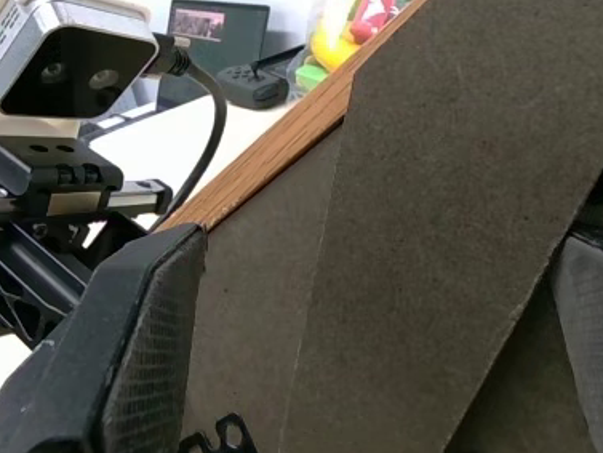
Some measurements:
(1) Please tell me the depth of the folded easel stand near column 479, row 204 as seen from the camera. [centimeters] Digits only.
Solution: 10.4
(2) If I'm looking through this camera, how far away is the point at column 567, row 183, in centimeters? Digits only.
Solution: 9.4
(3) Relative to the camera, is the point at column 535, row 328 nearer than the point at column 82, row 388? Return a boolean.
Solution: False
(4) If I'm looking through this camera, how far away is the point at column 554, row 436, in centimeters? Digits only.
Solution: 11.0
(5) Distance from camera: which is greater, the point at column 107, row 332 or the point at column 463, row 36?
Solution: point at column 463, row 36
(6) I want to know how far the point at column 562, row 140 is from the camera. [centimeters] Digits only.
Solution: 9.4
